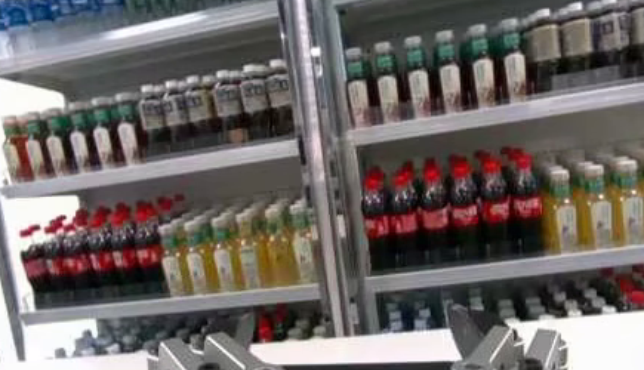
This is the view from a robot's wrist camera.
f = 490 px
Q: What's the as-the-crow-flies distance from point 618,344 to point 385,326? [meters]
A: roughly 0.832 meters
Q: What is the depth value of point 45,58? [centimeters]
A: It's 137.0 centimeters away.
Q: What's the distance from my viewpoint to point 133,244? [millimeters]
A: I'd say 1329 millimeters.
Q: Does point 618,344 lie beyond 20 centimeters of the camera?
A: yep
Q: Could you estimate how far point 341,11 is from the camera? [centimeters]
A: Its depth is about 123.6 centimeters.
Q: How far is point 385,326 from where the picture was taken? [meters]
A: Maybe 1.312 meters.
